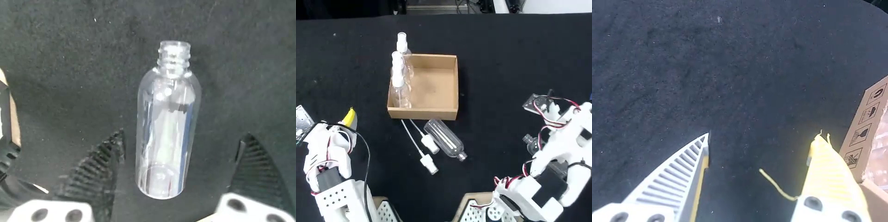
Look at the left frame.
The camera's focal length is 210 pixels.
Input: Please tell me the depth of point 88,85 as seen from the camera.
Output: Estimated at 162 millimetres.
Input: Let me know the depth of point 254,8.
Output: It's about 129 millimetres away.
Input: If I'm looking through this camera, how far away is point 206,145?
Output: 175 millimetres.
